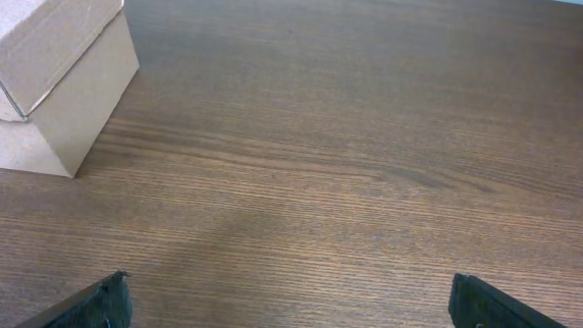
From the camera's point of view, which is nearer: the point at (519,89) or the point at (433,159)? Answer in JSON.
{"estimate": "point at (433,159)"}
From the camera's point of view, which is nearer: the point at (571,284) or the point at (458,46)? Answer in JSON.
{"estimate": "point at (571,284)"}
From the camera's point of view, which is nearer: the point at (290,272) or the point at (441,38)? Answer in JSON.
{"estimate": "point at (290,272)"}
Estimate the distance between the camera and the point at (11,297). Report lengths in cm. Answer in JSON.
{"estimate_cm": 18.3}
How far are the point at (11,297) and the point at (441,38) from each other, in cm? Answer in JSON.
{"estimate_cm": 48.8}
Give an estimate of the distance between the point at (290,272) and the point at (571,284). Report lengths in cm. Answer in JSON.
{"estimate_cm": 19.9}
